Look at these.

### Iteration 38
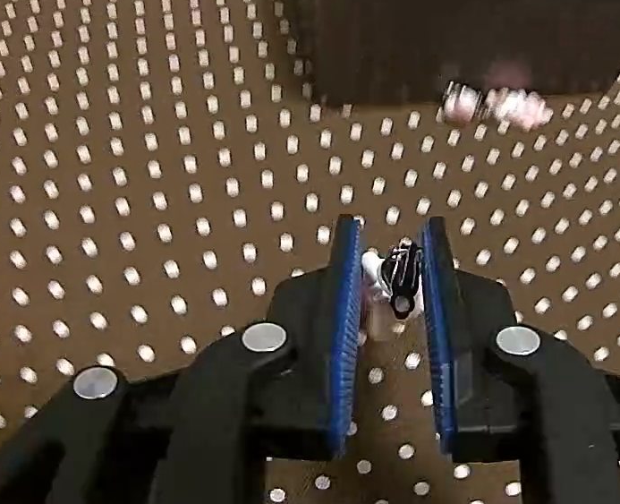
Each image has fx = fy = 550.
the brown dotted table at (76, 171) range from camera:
168 mm

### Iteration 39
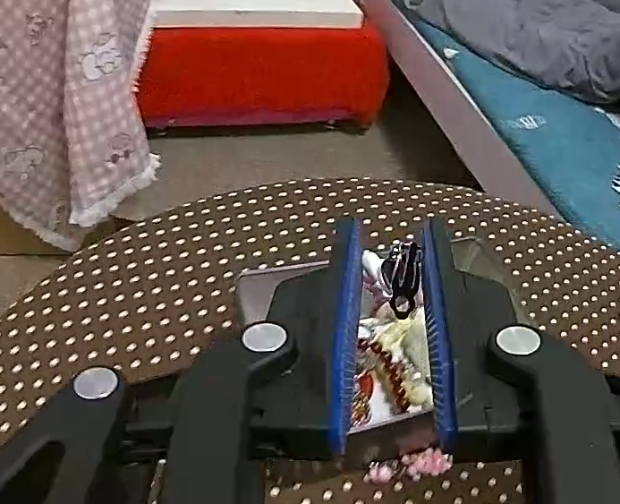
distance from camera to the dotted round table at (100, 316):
318 mm

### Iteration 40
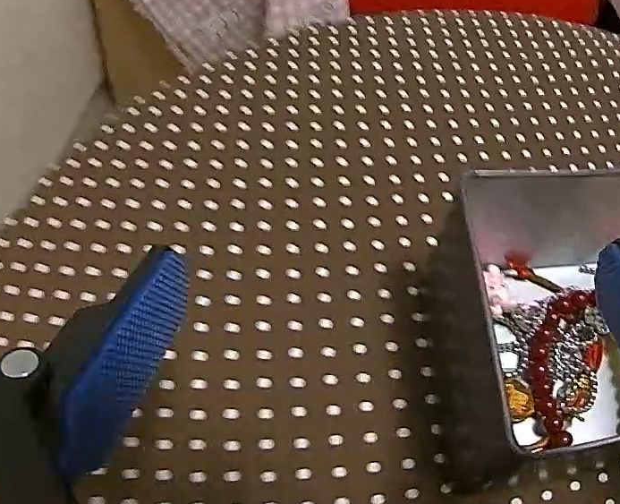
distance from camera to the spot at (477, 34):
318 mm
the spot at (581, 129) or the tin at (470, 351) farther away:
the spot at (581, 129)
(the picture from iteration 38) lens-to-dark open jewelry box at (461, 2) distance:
156 mm
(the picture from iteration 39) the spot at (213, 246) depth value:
368 mm
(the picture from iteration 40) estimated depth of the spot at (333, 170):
253 mm
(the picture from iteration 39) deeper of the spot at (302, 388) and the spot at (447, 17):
the spot at (447, 17)
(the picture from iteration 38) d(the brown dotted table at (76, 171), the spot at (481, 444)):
147 mm
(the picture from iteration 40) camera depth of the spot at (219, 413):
191 mm
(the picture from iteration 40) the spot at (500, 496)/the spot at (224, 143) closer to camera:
the spot at (500, 496)
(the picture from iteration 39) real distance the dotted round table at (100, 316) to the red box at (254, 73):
1164 mm
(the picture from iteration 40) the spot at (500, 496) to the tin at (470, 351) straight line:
62 mm
